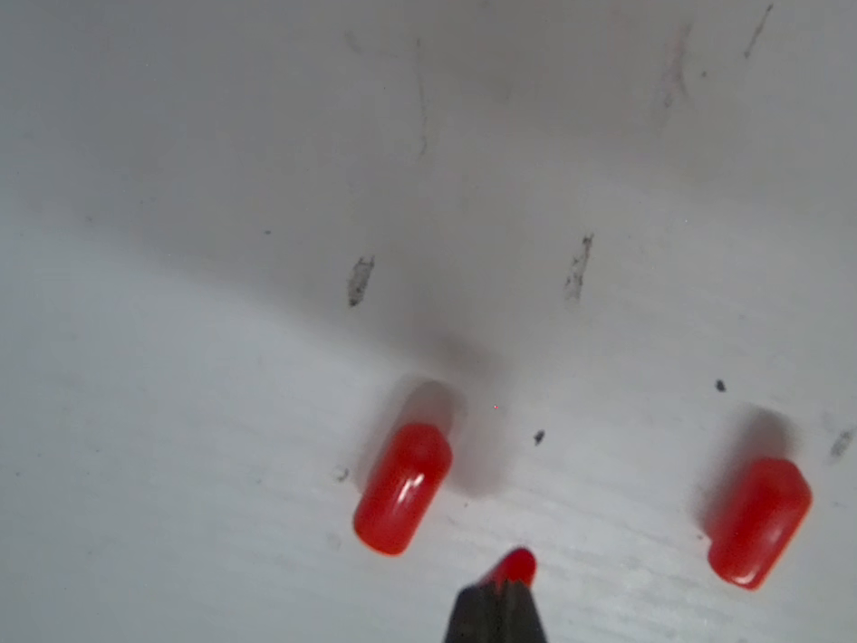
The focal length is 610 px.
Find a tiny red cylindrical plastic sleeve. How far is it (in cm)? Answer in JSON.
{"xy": [411, 470], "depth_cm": 11.2}
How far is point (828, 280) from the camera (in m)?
0.112
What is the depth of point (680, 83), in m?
0.104
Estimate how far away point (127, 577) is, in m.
0.127
